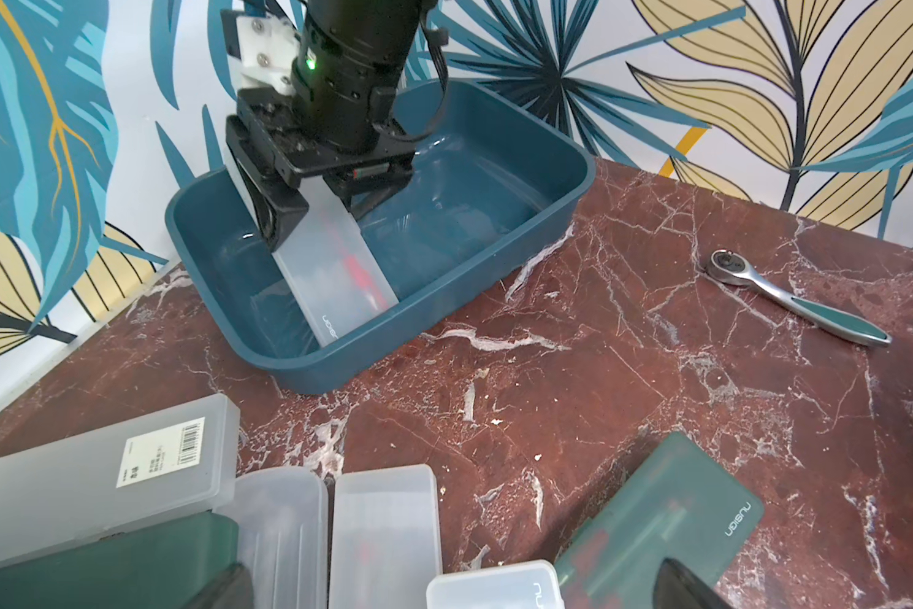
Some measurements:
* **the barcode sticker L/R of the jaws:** left
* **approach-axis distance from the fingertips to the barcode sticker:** 15.7 centimeters
